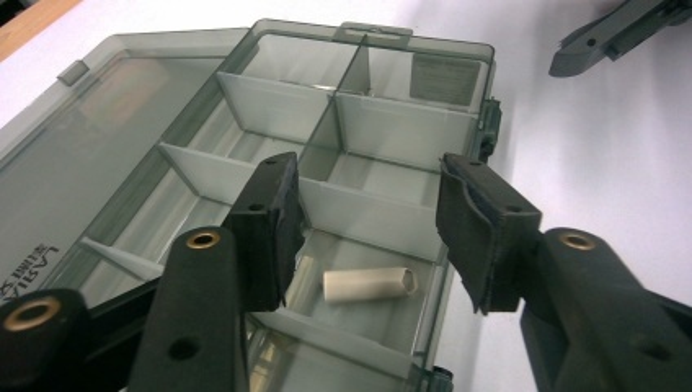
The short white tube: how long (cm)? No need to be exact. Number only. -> 4
